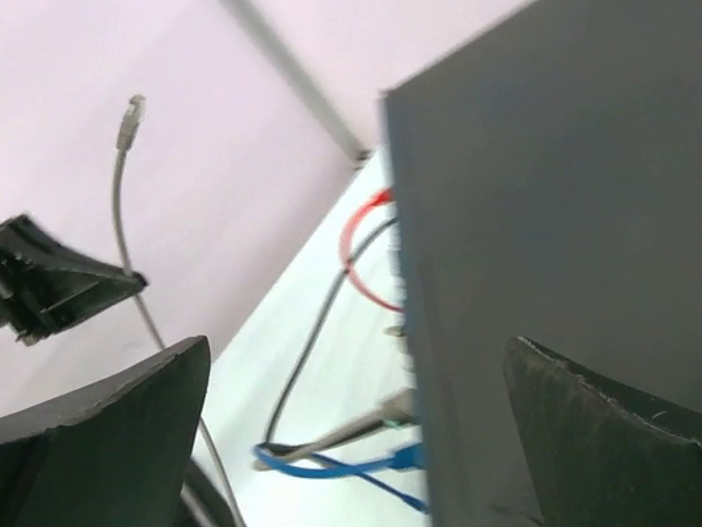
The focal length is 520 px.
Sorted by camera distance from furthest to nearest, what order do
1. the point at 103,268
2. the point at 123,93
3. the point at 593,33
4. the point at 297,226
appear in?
the point at 297,226, the point at 123,93, the point at 103,268, the point at 593,33

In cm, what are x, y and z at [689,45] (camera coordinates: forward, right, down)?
(32.2, 21.7, -14.0)

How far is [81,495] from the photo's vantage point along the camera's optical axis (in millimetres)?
84

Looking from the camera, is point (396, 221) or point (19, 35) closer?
point (396, 221)

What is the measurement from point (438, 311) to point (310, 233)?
0.845 metres

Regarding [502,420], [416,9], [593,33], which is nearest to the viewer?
[502,420]

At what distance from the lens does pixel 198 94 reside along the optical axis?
0.936 meters

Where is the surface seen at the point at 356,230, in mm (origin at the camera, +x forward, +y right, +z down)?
(970, 11, -62)

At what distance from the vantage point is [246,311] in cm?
108.1

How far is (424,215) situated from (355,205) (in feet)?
2.130

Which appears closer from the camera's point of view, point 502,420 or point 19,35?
point 502,420

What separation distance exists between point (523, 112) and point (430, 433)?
0.249m

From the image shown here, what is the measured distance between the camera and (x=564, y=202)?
0.303 m

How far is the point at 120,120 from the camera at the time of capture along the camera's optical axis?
34.08 inches

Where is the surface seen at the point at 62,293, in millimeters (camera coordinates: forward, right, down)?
(460, -256, 27)

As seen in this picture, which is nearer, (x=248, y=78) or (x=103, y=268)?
(x=103, y=268)

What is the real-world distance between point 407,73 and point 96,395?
0.850 meters

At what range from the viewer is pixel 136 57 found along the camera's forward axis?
33.86 inches

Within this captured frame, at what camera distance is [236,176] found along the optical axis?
3.322 feet

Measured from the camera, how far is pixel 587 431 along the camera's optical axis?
0.309 ft

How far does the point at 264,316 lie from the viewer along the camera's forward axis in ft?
3.212

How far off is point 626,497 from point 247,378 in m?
0.862

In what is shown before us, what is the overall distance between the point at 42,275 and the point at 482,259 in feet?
1.226
